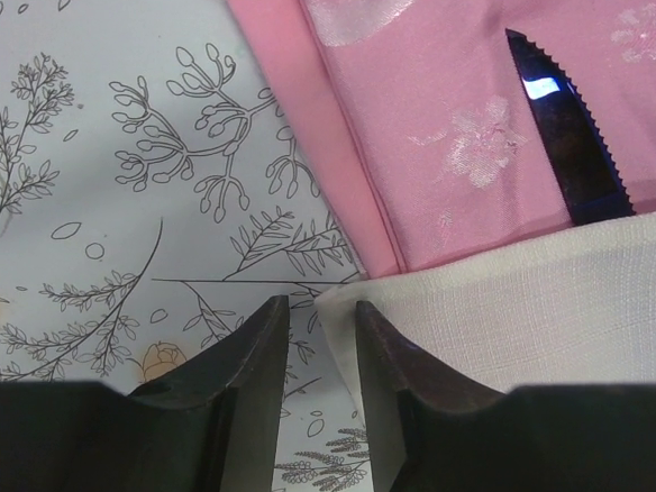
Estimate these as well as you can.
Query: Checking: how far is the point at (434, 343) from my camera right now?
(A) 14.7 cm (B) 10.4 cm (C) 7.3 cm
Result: (A) 14.7 cm
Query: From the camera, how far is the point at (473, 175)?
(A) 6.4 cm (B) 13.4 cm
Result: (B) 13.4 cm
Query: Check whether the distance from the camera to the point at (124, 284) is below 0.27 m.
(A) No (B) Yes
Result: (B) Yes
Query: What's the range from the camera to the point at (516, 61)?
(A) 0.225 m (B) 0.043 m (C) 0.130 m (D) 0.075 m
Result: (C) 0.130 m
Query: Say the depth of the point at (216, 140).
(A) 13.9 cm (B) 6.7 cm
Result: (A) 13.9 cm
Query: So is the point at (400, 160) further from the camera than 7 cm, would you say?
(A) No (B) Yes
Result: (B) Yes
